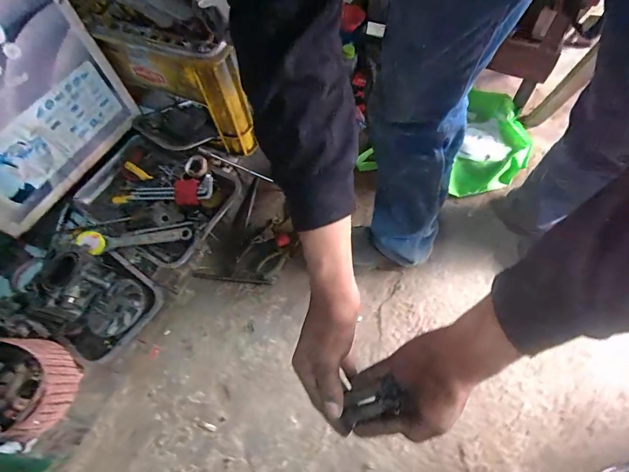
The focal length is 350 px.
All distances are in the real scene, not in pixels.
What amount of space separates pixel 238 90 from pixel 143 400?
2.257 feet

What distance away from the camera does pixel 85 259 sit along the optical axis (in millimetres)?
682

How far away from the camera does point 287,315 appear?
0.803 m

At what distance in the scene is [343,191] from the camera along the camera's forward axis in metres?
0.317

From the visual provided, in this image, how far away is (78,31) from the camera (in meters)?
0.700

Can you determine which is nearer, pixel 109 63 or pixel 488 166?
pixel 109 63

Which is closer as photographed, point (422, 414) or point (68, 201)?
point (422, 414)

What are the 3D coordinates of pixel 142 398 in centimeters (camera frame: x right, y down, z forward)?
(-36.5, 34.4, 73.7)

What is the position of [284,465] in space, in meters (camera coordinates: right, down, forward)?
(-0.058, 0.445, 0.674)

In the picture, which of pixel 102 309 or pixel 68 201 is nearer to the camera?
pixel 102 309

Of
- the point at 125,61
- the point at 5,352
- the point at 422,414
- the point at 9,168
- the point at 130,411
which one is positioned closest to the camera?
the point at 422,414

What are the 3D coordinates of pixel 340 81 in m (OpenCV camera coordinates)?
(0.022, -0.131, 0.296)

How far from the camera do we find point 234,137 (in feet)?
2.723

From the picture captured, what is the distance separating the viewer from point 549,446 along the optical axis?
2.220 ft

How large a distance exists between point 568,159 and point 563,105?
0.543 meters

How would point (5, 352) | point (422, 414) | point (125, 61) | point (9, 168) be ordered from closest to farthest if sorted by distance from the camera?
point (422, 414)
point (5, 352)
point (9, 168)
point (125, 61)

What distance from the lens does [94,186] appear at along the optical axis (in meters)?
0.828

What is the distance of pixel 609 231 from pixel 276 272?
2.259ft

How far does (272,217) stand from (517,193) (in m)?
0.600

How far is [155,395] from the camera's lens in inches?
28.82

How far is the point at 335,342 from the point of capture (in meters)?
0.311

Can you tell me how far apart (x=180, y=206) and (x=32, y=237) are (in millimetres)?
317

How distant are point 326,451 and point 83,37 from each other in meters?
0.966
